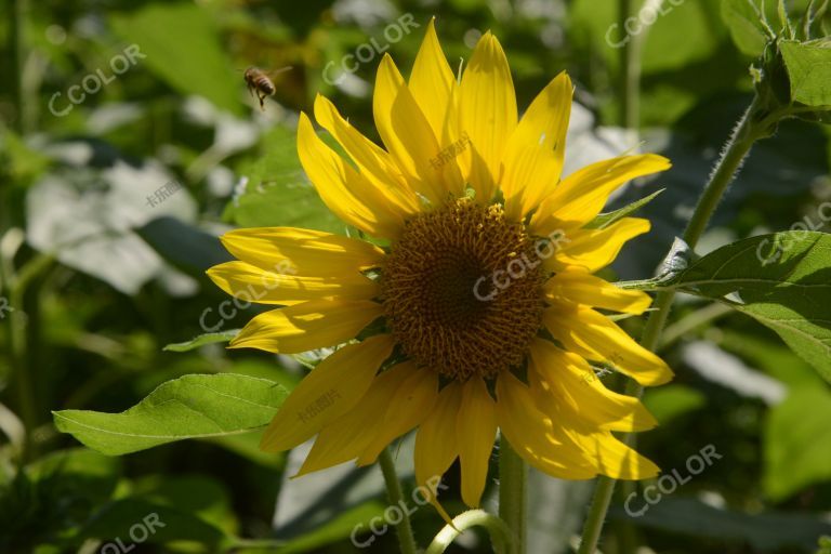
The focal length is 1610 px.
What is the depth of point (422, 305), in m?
0.546
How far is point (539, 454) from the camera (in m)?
0.500
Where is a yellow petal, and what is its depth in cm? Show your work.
Location: (287, 286)
Endpoints: (211, 279), (376, 292)
Size in pixels = sqrt((376 - 211)^2 + (292 - 279)^2) = 166 px
True size ≈ 5.4 cm
Distance = focal length * true size / size in pixels = 1610 * 5.4 / 166 = 52.4 cm
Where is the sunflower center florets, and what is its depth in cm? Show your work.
Location: (463, 290)
Endpoints: (450, 206), (478, 374)
Size in pixels = sqrt((478 - 450)^2 + (374 - 206)^2) = 170 px
True size ≈ 5.8 cm
Distance = focal length * true size / size in pixels = 1610 * 5.8 / 170 = 54.9 cm
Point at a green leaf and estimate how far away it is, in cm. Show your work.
Location: (179, 414)
Endpoints: (62, 432), (285, 393)
Size in pixels = sqrt((285 - 62)^2 + (432 - 393)^2) = 226 px
True size ≈ 7.3 cm
Distance = focal length * true size / size in pixels = 1610 * 7.3 / 226 = 52.0 cm
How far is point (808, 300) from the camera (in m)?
0.499
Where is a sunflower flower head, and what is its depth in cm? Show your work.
Location: (452, 285)
Endpoints: (387, 57), (478, 502)
Size in pixels = sqrt((478 - 387)^2 + (502 - 57)^2) = 454 px
True size ≈ 14.9 cm
Distance = focal length * true size / size in pixels = 1610 * 14.9 / 454 = 52.8 cm
